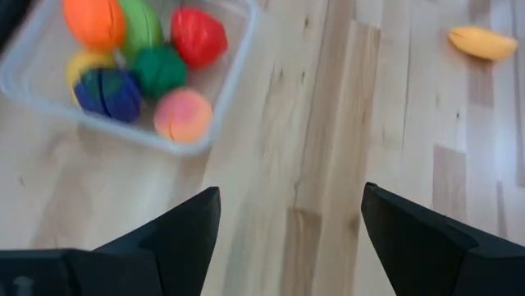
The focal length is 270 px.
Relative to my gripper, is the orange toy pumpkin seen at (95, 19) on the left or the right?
left

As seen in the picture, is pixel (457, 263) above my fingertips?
no

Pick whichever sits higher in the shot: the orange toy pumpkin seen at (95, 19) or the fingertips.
the orange toy pumpkin seen at (95, 19)

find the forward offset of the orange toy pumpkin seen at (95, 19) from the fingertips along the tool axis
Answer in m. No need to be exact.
approximately 0.14 m

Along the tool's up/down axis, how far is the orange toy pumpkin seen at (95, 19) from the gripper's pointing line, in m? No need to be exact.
up by 0.08 m

